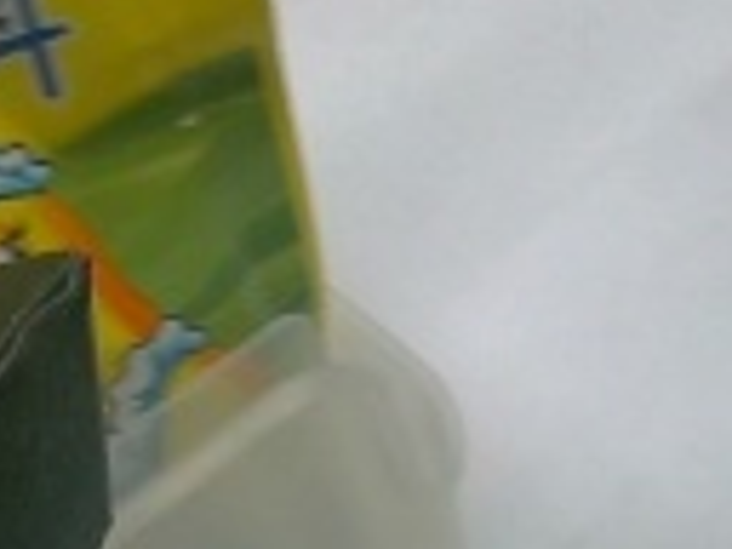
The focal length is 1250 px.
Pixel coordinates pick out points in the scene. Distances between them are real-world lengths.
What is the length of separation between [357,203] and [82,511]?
0.201m

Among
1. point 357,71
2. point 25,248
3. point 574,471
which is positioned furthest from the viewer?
point 357,71

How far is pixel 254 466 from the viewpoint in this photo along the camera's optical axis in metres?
0.185

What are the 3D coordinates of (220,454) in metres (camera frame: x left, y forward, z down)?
(0.021, 0.180, 0.026)

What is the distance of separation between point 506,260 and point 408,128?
60 mm

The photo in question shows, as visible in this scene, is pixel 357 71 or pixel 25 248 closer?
pixel 25 248

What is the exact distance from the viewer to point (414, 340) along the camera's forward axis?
0.262m

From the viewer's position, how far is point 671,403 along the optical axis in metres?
0.232

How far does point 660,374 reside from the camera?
238mm

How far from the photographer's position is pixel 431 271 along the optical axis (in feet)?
0.905

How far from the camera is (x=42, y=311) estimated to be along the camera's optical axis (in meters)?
0.099

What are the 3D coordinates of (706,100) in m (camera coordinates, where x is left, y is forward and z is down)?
(-0.082, 0.296, -0.041)

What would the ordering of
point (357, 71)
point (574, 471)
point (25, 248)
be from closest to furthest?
point (25, 248) → point (574, 471) → point (357, 71)

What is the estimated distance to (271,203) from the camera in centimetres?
17.6

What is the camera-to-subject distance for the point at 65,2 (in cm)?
14.6

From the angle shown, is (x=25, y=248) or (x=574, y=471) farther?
(x=574, y=471)

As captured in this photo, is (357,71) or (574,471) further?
(357,71)

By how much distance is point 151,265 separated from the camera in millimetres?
166

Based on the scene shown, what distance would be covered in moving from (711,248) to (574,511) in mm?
72

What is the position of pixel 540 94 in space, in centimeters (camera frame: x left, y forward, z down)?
(-4.4, 31.4, -4.5)

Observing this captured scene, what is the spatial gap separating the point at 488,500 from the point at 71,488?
0.444ft

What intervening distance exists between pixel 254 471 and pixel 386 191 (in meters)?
0.126

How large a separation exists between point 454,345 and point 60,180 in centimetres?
11.6
